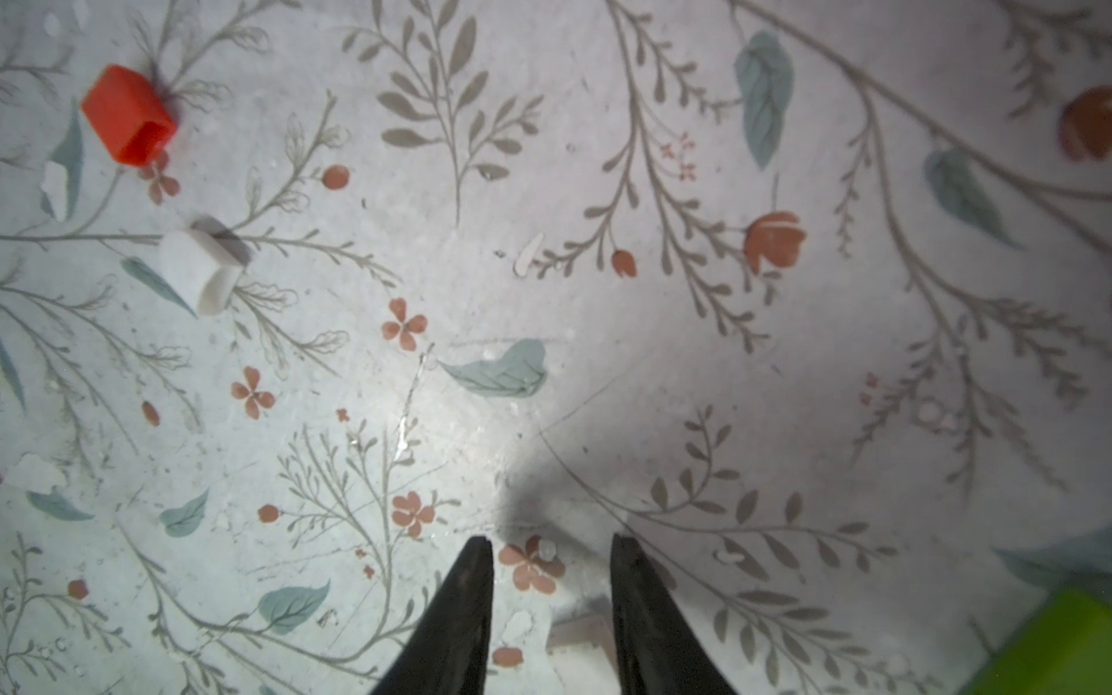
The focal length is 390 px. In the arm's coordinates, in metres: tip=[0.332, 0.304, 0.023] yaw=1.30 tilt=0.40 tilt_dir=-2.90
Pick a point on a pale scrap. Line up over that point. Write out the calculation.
Pale scrap: pixel (577, 635)
Going straight down, the gripper lands at: (559, 545)
Gap right in the image ~ 0.006 m
Gap up in the image ~ -0.024 m
Image right, in the arm's axes = (cos(yaw), sin(yaw)) = (cos(1.30), sin(1.30)) = (0.267, 0.964)
Image up, in the arm's axes = (-sin(yaw), cos(yaw)) = (-0.964, 0.267)
Move = gap right * image right + gap up * image up = 0.006 * (0.267, 0.964) + (-0.024) * (-0.964, 0.267) = (0.025, -0.001) m
New position = tip + move = (0.332, 0.304) + (0.025, -0.001) = (0.357, 0.303) m
Distance to move = sqrt(0.025**2 + (-0.001)**2) = 0.025 m
Lined up before the move (within 0.02 m)? 0.025 >= 0.02, so no
